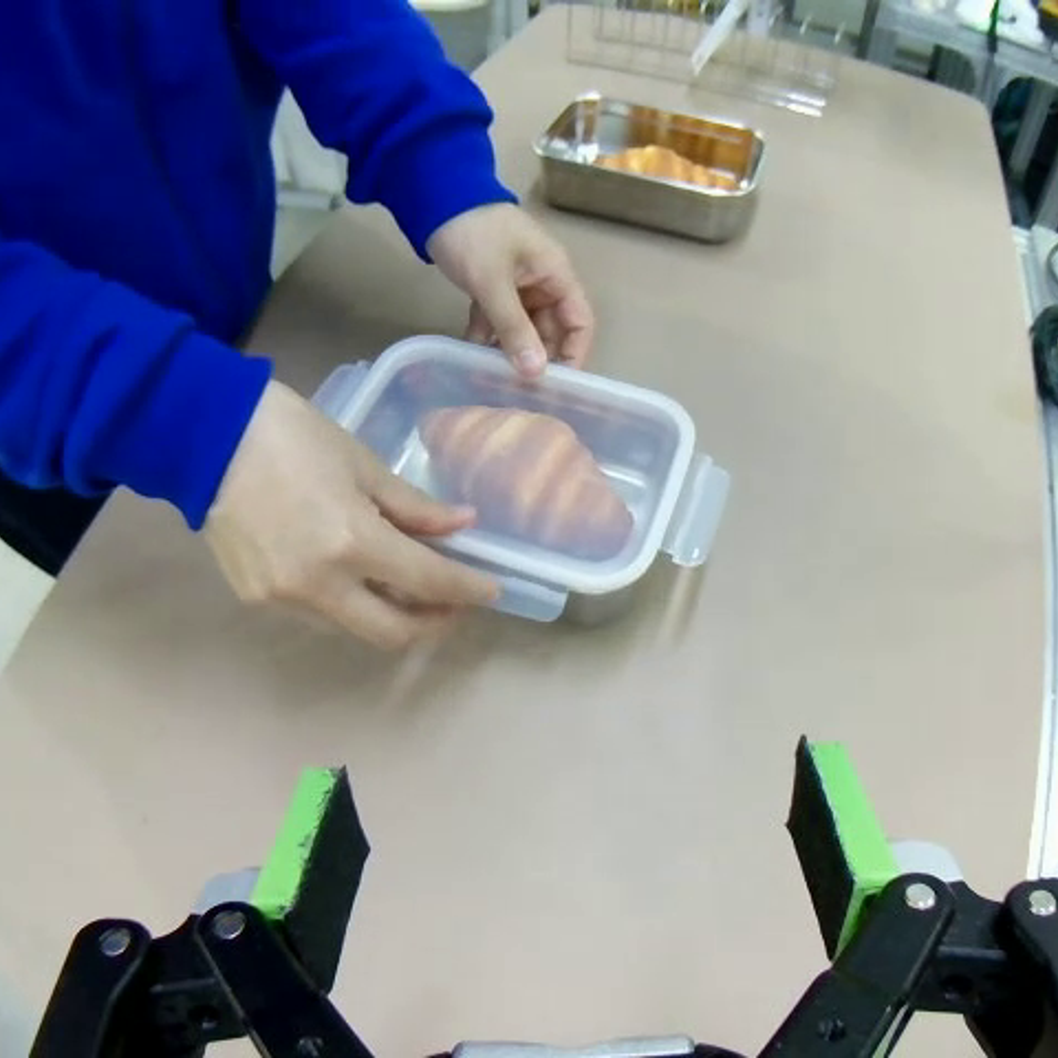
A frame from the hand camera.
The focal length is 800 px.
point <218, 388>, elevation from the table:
0.15 m.
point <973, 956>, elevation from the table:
0.29 m.
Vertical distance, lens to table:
0.39 m.
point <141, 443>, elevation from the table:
0.14 m.
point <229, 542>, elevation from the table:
0.10 m.
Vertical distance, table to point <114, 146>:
0.19 m.
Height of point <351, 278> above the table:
0.00 m.
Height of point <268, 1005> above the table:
0.29 m.
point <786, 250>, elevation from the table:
0.00 m.
